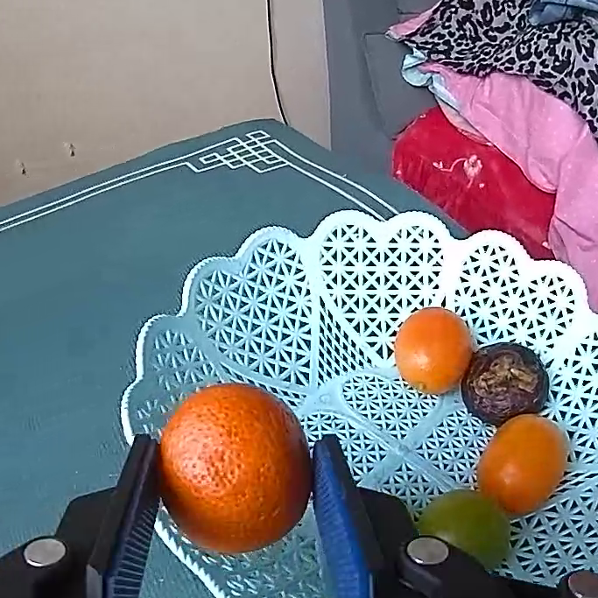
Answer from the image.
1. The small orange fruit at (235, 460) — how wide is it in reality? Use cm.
3.2
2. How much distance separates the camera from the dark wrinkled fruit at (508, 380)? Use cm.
21.3
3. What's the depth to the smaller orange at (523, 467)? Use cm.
17.6
